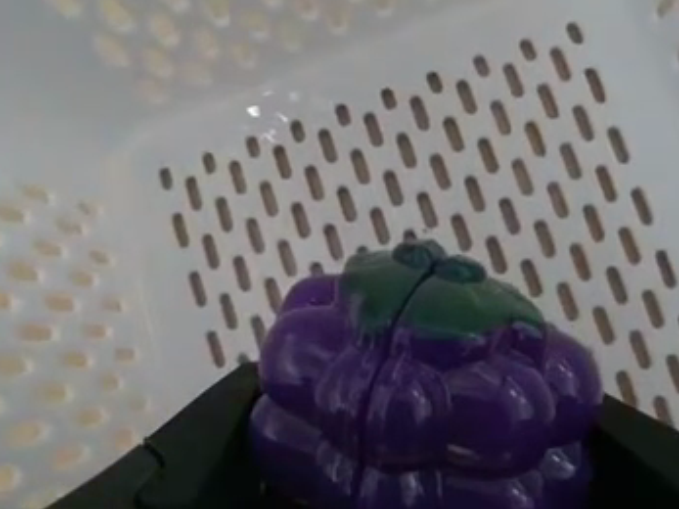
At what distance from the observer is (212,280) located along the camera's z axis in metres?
0.143

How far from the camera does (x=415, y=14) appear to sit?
0.144 m

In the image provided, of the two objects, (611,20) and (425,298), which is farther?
(611,20)

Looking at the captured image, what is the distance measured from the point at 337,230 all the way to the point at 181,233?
0.036m

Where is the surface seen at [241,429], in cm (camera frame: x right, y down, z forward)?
(-1.3, 2.3, 8.1)

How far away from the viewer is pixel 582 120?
139mm

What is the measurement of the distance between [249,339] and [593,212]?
80 mm

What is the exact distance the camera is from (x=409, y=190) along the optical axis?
0.140m

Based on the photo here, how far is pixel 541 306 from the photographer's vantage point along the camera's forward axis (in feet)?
0.437

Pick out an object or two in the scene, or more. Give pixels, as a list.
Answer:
- white perforated tupperware (20, 325)

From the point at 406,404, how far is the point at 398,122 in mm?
85

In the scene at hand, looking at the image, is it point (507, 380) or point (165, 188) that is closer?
point (507, 380)

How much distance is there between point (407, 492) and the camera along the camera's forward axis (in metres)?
0.071

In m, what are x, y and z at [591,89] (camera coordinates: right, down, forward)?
(0.056, -0.036, 0.140)

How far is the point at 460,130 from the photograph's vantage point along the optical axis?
0.462ft

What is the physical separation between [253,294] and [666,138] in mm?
96

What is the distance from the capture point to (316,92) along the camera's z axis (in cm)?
14.6
